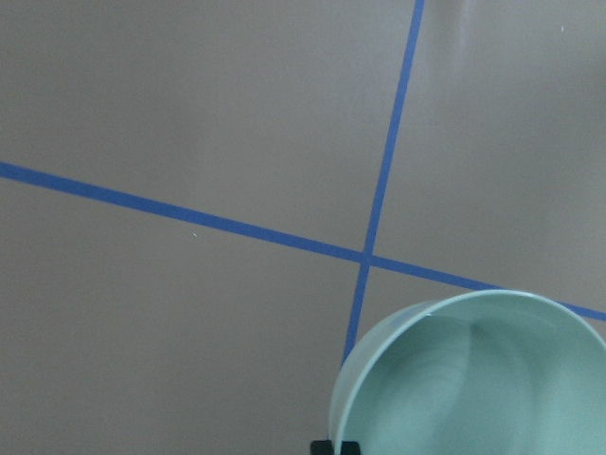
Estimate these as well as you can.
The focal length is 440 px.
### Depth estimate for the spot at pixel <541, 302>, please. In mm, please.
198

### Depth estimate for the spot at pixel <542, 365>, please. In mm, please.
215

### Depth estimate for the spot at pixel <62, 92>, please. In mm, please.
309

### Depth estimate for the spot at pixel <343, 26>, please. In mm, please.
390

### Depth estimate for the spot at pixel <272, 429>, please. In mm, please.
374

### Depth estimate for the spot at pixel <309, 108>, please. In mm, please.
380

